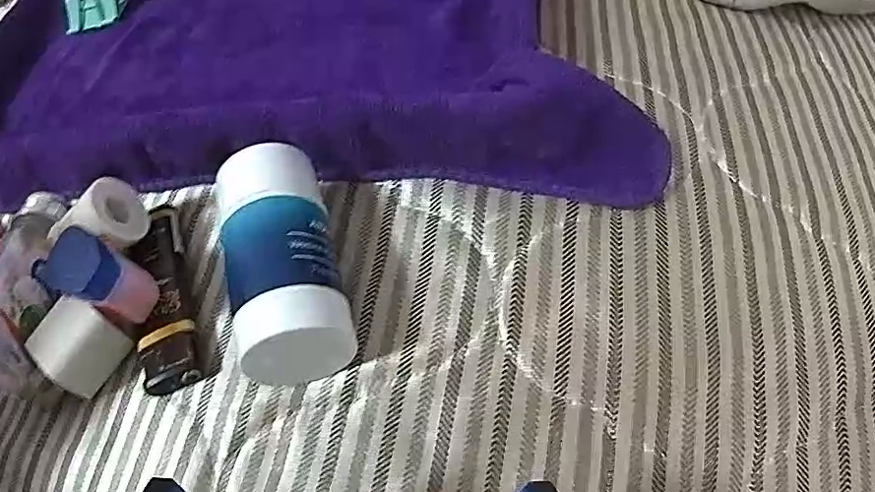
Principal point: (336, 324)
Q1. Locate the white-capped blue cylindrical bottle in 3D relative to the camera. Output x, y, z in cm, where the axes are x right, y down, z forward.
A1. (-2.0, -1.7, 17.1)

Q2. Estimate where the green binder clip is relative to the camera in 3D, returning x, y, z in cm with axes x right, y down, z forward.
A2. (-16.8, -20.9, 32.3)

